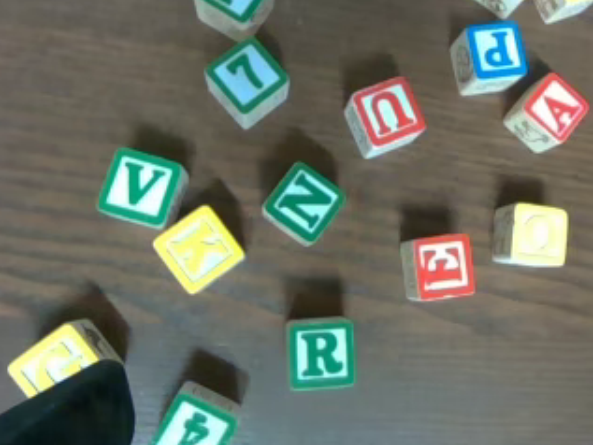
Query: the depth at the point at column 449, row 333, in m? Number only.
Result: 0.321
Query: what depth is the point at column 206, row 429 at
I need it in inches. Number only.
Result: 11.1
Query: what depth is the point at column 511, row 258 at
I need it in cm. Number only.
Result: 29.9
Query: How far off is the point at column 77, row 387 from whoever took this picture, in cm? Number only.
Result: 8.9
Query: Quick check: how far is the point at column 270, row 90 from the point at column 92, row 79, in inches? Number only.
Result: 3.7
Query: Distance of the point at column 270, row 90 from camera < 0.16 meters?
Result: no
